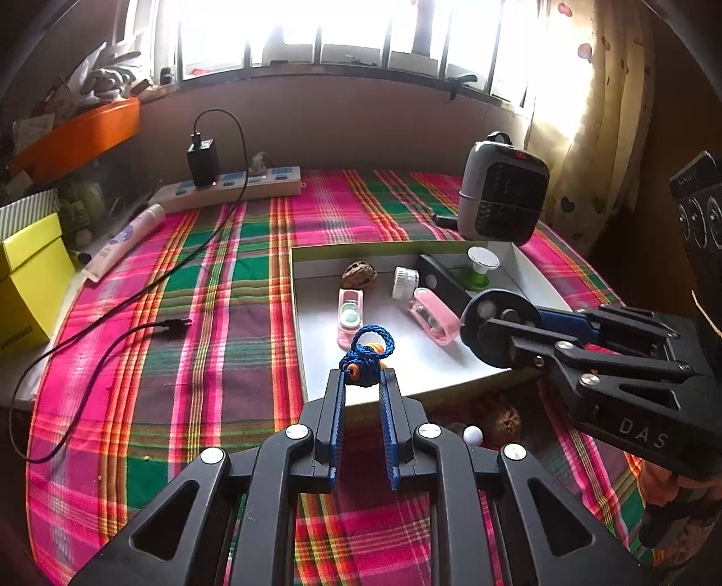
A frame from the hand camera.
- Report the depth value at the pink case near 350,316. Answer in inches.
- Roughly 7.6 in from the viewpoint.
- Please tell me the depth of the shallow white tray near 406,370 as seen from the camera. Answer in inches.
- The depth is 7.6 in.
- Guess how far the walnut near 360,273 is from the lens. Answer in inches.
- It's roughly 8.8 in from the lens.
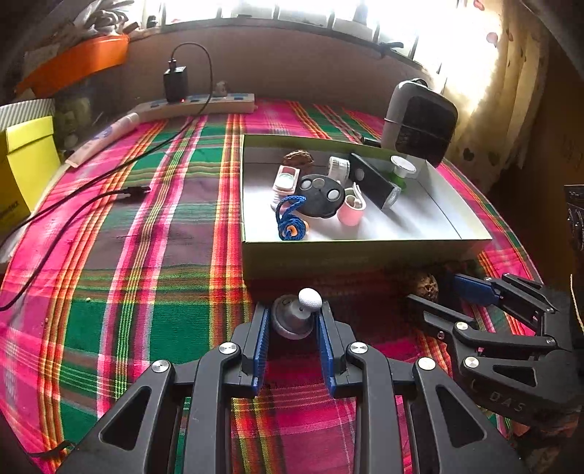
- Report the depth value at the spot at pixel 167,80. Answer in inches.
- Roughly 10.7 in from the viewpoint.
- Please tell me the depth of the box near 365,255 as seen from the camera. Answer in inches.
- The depth is 5.3 in.
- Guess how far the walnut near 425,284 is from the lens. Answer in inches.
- It's roughly 5.1 in from the lens.
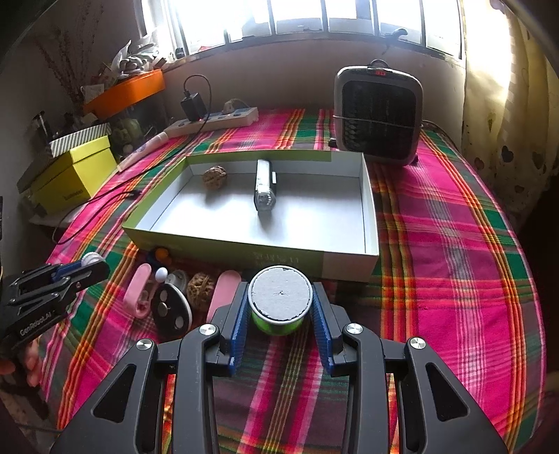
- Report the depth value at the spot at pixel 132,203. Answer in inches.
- Roughly 11.3 in from the viewpoint.
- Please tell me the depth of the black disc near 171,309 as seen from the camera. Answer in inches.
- The depth is 5.5 in.
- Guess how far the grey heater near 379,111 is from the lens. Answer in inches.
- It's roughly 8.2 in from the lens.
